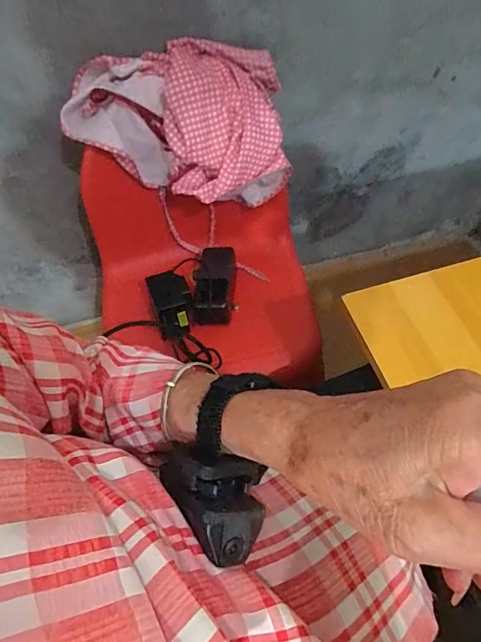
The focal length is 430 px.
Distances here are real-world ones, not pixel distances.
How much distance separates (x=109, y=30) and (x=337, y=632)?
74.2 cm

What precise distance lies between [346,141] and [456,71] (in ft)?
0.70

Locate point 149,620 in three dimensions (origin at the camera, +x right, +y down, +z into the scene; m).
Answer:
(-0.033, 0.108, 0.157)

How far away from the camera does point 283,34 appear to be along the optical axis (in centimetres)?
66.3

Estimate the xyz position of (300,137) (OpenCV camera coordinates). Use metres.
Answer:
(0.113, -0.347, 0.819)

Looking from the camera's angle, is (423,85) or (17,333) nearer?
(17,333)

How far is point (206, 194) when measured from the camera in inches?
24.62

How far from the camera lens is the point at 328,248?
110.4cm

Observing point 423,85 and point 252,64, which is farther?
point 423,85

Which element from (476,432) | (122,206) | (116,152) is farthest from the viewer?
(122,206)

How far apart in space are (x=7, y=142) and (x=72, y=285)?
35.2 cm

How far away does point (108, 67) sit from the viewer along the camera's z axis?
1.913ft

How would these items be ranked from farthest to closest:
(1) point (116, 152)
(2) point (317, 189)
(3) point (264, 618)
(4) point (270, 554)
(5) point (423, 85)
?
(2) point (317, 189) > (5) point (423, 85) > (1) point (116, 152) > (4) point (270, 554) > (3) point (264, 618)

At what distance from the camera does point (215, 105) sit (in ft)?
1.96

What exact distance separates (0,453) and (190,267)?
2.043 ft

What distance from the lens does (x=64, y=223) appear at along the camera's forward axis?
0.82 m

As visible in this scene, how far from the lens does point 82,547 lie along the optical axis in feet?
0.52

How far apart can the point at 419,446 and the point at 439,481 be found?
1.9 cm

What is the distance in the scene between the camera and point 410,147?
0.89m

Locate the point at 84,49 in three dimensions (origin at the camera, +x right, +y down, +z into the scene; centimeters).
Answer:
(-23.4, -40.7, 64.9)

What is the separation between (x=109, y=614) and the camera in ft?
0.49

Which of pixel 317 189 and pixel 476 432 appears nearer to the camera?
pixel 476 432

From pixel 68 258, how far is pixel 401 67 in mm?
717
